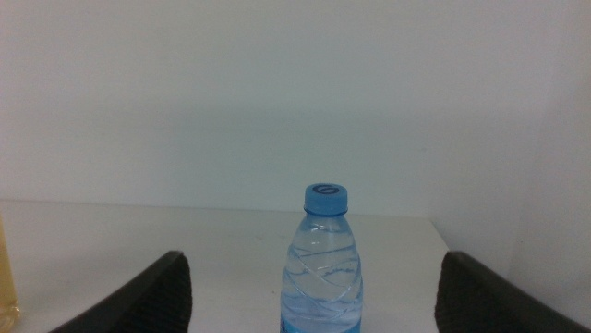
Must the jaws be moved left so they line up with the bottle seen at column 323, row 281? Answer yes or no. No
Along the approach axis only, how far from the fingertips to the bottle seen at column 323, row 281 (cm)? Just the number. 15.4
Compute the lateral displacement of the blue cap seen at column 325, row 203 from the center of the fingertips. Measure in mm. right by 16
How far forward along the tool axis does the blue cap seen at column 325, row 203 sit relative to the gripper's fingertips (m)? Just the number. 0.173
